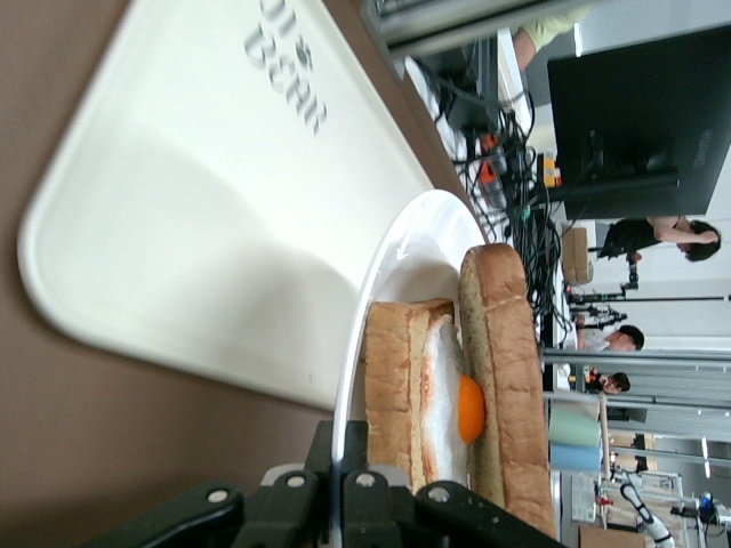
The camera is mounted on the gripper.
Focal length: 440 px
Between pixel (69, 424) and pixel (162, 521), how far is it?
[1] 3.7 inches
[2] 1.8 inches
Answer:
[1]
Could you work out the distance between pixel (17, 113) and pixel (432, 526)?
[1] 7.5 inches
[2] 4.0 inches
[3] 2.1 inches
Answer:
[1]
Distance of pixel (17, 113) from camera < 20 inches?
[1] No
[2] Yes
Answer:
[2]
